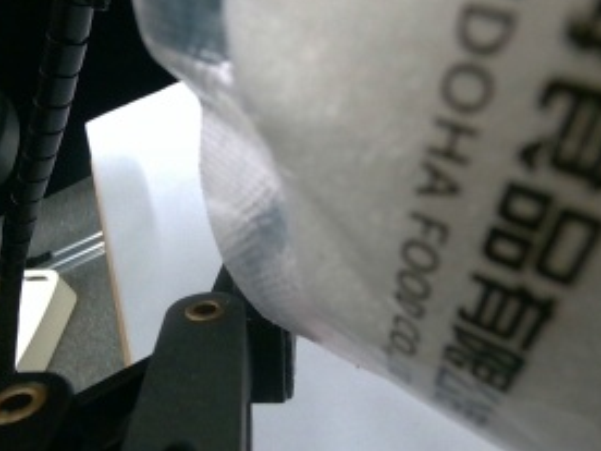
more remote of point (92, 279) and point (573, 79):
Point (92, 279)
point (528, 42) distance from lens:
3.6 cm
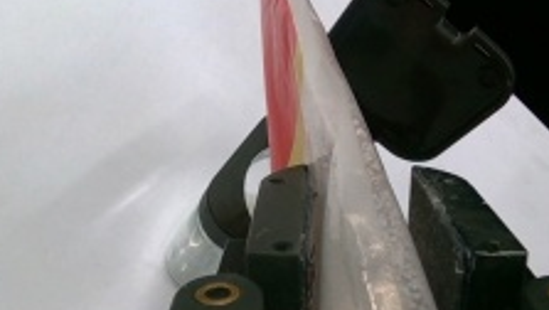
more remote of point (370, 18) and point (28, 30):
Point (28, 30)
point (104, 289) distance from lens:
26.2 cm
